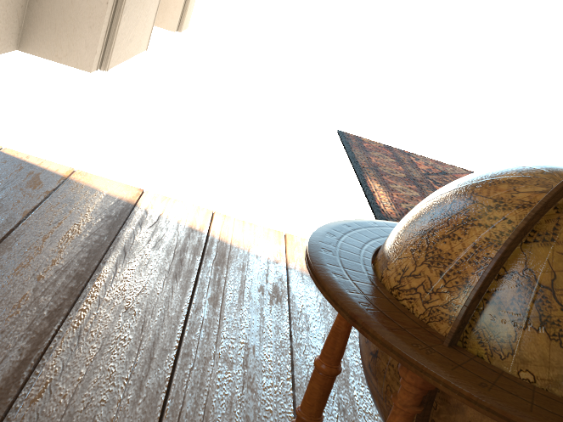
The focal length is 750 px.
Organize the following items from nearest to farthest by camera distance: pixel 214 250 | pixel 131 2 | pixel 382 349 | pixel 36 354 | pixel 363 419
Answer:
pixel 382 349
pixel 36 354
pixel 363 419
pixel 214 250
pixel 131 2

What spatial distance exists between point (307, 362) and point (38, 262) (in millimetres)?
1384

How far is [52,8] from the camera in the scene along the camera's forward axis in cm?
850

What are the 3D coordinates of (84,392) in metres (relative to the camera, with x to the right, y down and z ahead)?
(-0.72, 0.67, 2.75)

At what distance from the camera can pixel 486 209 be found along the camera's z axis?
1785 millimetres

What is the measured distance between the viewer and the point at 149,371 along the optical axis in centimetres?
304

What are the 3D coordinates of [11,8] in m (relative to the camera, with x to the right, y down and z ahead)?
(-2.95, -2.21, 8.00)

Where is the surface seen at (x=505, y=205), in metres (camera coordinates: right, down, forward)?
(0.51, -0.01, 1.77)

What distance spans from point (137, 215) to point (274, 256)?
90 centimetres

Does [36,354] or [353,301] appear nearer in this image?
[353,301]

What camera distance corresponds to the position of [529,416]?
1.45m

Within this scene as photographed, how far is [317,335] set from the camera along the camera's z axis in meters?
3.88

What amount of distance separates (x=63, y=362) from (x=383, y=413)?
1457 millimetres

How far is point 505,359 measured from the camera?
1622 mm

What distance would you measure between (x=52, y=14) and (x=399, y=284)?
303 inches

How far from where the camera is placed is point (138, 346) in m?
3.20

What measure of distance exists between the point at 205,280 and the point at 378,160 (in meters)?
5.24

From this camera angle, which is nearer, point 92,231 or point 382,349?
point 382,349

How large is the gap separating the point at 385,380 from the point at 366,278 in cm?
25

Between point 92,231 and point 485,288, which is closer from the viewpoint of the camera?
point 485,288

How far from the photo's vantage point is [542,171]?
187 centimetres

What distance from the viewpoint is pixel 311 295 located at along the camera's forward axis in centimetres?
438

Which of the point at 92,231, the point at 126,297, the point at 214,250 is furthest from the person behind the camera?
the point at 214,250
